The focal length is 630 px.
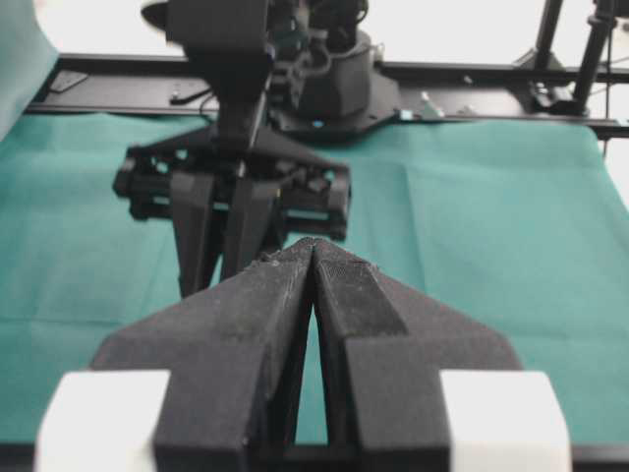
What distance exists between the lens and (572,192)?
1.936 feet

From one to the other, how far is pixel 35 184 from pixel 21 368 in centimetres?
20.9

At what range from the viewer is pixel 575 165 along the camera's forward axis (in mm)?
621

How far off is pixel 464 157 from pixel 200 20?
415 millimetres

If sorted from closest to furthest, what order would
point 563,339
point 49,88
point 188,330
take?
point 188,330
point 563,339
point 49,88

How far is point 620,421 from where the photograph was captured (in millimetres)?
416

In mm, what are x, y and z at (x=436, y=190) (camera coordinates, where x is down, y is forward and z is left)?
(-39, 584, -125)

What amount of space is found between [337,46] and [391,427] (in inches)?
23.78

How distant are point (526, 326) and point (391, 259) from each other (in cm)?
11.5

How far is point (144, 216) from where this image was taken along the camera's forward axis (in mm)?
332

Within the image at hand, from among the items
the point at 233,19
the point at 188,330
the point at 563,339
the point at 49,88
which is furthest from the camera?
the point at 49,88

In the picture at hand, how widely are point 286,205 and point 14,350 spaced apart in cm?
25.1

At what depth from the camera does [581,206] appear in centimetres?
57.5

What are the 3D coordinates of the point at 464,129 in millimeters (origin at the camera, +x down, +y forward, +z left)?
(-109, 662, -171)

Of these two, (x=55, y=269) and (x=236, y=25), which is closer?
(x=236, y=25)

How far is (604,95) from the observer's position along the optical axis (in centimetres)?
74.9

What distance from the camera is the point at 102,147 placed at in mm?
624

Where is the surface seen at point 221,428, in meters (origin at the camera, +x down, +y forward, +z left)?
(0.016, 0.051, 0.007)

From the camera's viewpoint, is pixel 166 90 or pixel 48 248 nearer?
pixel 48 248

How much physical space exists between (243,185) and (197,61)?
59 mm

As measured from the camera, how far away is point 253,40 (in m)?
0.269

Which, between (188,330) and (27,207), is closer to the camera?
(188,330)

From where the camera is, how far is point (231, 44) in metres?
0.269
